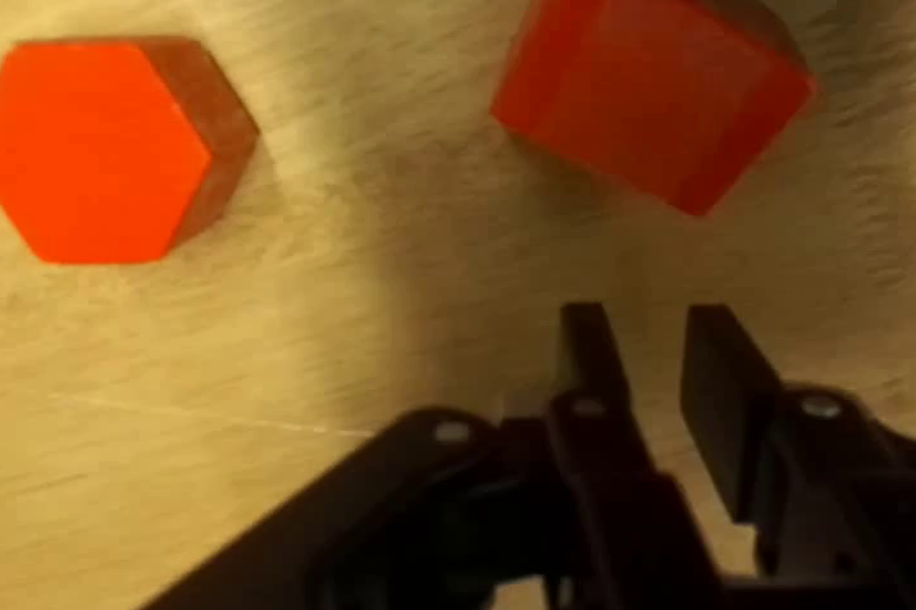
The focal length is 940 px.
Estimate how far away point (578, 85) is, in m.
0.14
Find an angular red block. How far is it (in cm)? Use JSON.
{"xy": [661, 74], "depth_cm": 14.0}
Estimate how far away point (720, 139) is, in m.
0.14
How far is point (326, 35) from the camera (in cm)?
16.8
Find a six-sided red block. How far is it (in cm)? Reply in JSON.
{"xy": [92, 154], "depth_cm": 14.5}
